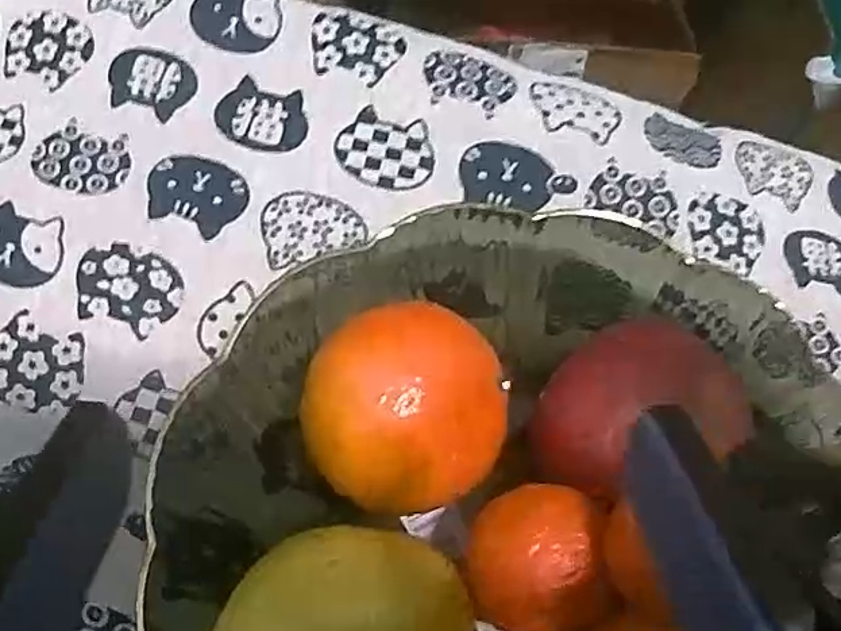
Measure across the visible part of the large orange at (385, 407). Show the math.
Physical span ≈ 6.2 cm
Opposite edges: (300, 407), (505, 407)
Span in the image = 505 - 300 = 205 px
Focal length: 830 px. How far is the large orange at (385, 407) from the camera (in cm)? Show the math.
Depth = focal length × physical span / span in the image = 830 × 6.2 / 205 = 25.1 cm
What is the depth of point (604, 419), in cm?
23.4
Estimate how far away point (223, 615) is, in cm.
19.7
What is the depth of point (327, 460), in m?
0.24
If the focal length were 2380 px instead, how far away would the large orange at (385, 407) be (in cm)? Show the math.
Depth = focal length × physical span / span in the image = 2380 × 6.2 / 205 = 72.0 cm
